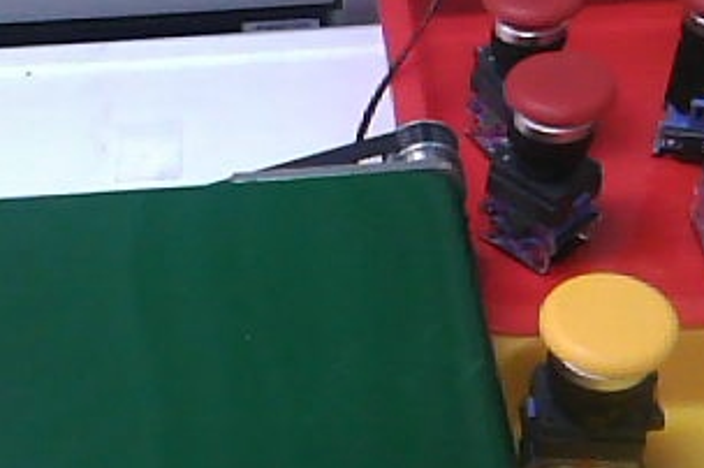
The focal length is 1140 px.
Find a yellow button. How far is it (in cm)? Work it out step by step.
Location: (607, 323)
Edges: (540, 327), (677, 327)
Span in pixels = 677 − 540 = 137 px
Physical span ≈ 3.7 cm
Depth = focal length × physical span ÷ span in pixels = 1140 × 3.7 ÷ 137 = 30.8 cm
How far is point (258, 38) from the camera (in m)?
0.564
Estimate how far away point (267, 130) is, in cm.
51.8
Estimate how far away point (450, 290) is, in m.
0.349
